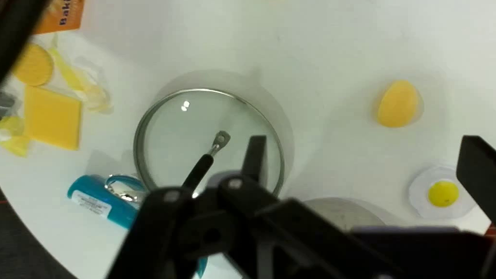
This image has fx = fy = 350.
In this image, the depth of the toy fried egg is roughly 38 centimeters.
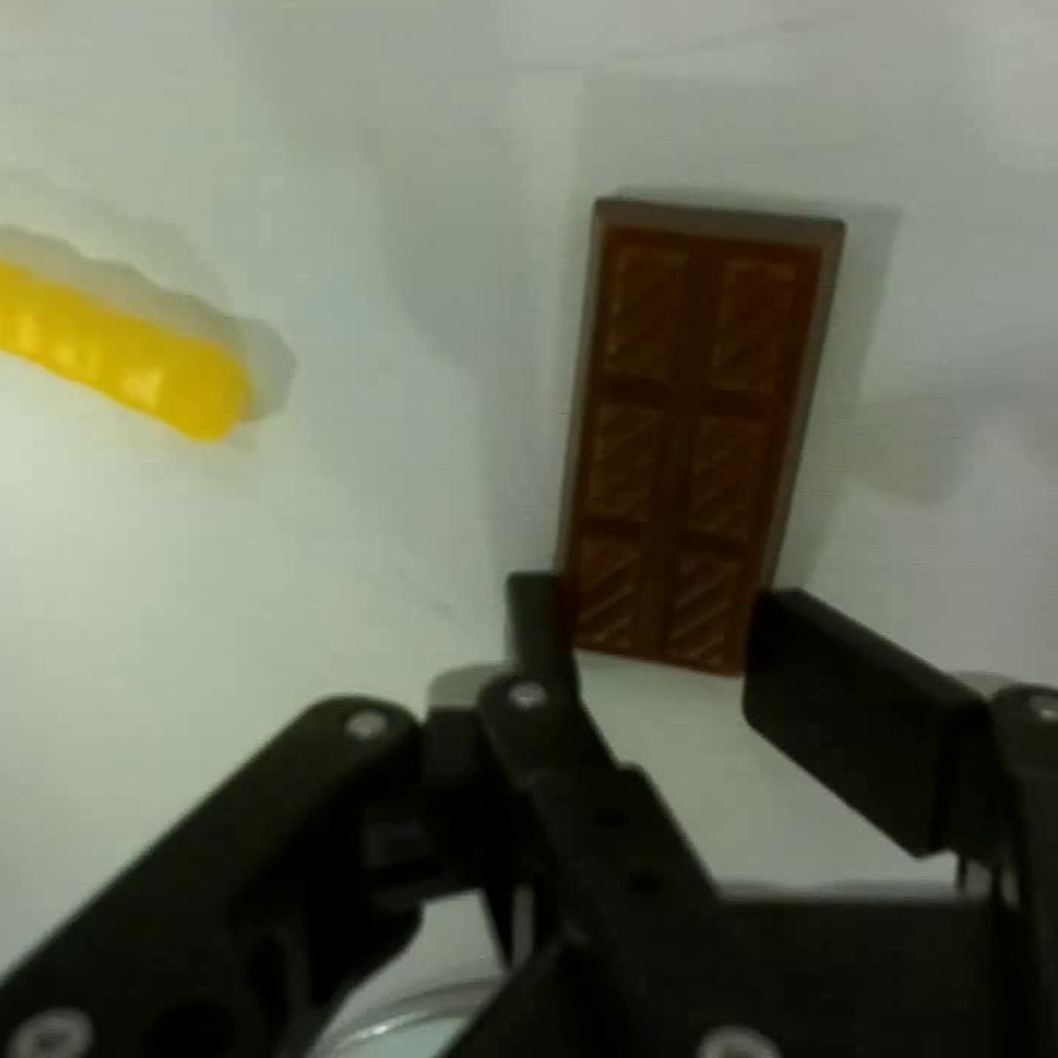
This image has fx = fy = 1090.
In this image, the depth of the yellow stick is roughly 17 centimeters.
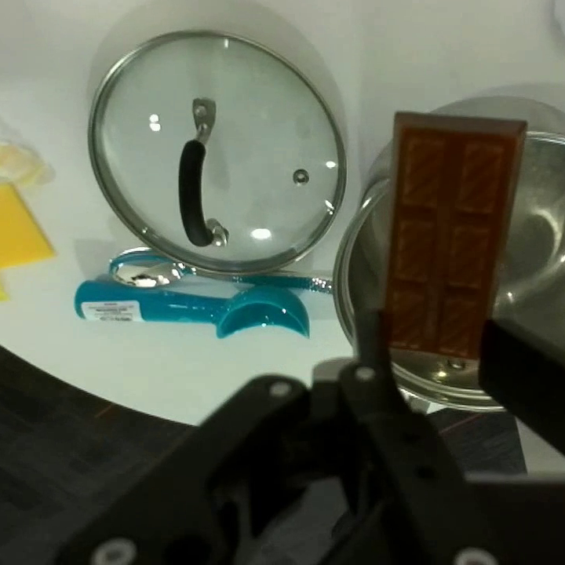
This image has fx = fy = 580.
In this image, the depth of the chocolate bar is roughly 16 centimeters.
